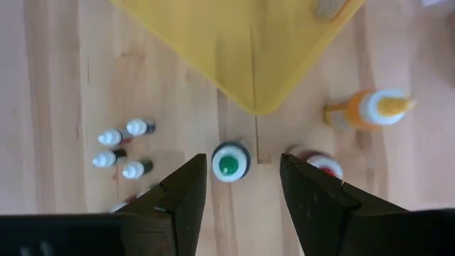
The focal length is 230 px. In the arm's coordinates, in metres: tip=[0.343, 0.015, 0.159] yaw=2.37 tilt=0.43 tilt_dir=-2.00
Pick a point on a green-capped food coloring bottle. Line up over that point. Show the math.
Green-capped food coloring bottle: pixel (229, 163)
Going straight down, the gripper lands at: (256, 148)
Error right in the picture ≈ -0.018 m
Error up in the picture ≈ -0.007 m
Picture right, in the arm's axes = (cos(yaw), sin(yaw)) = (cos(2.37), sin(2.37)) = (-0.717, 0.697)
Picture up, in the arm's axes = (-sin(yaw), cos(yaw)) = (-0.697, -0.717)
Move = error right × picture right + error up × picture up = -0.018 × (-0.717, 0.697) + (-0.007) × (-0.697, -0.717) = (0.018, -0.008) m
Target = tip + move = (0.343, 0.015) + (0.018, -0.008) = (0.361, 0.007) m
Length of the move = √(0.018² + (-0.008)²) = 0.01970 m
Lined up already (within 0.02 m)? 0.01970 < 0.02, so yes
